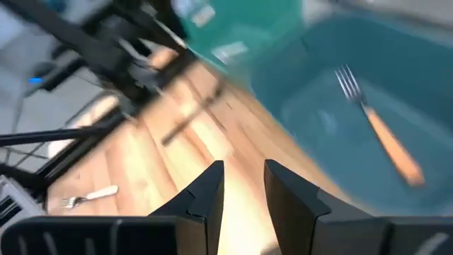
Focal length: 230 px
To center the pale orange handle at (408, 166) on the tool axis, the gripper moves 22.5 cm to the right and 9.3 cm down.
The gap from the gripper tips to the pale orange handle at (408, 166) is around 29.3 cm.
